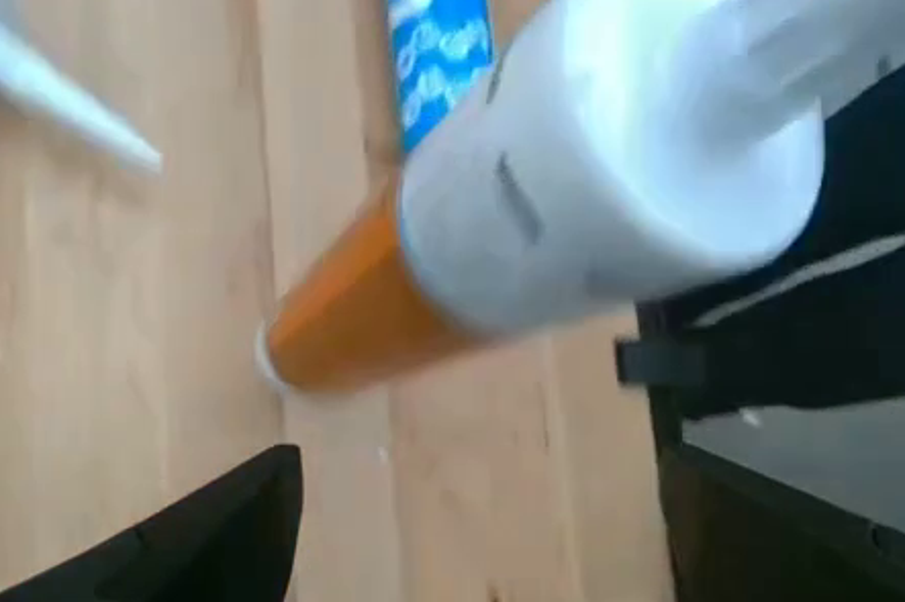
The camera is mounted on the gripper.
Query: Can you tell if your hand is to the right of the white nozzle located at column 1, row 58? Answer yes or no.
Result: yes
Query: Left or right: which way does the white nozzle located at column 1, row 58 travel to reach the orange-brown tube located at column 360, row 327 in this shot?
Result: right
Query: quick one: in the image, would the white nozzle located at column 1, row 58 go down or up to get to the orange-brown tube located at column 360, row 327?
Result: down
